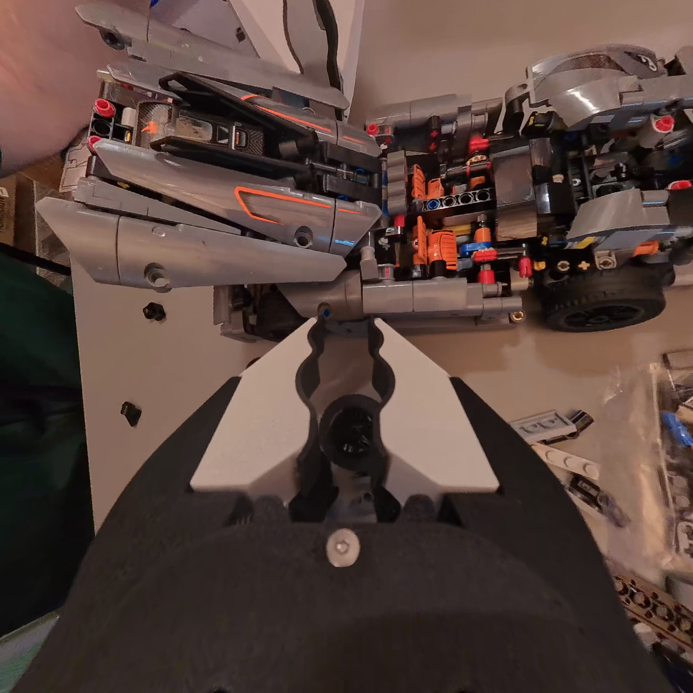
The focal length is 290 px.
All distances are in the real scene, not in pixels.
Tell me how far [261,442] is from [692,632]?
0.642 ft

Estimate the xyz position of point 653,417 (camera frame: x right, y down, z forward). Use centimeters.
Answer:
(14.5, 3.4, 13.8)

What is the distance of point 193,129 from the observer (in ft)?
0.360

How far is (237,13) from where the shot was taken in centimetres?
13.3

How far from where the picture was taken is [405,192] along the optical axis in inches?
5.48

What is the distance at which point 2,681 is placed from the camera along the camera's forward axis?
2.608 feet

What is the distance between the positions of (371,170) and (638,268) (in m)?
0.124

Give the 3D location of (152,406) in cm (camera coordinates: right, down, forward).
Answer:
(-15.8, 4.9, 23.7)

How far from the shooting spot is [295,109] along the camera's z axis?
0.418 feet

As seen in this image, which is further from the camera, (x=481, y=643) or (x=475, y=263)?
(x=475, y=263)

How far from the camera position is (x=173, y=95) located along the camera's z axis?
10.9 centimetres

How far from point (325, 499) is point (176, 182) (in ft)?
0.574

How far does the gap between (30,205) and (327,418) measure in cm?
275.4

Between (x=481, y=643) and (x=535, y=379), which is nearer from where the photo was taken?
(x=481, y=643)

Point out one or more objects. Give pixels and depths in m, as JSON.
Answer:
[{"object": "grey plate", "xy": [544, 427], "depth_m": 0.146}, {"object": "loose black wheel", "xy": [350, 439], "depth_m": 0.168}]

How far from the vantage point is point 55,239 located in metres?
1.706

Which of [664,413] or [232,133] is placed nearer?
[232,133]

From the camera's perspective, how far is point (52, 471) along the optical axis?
0.263 meters
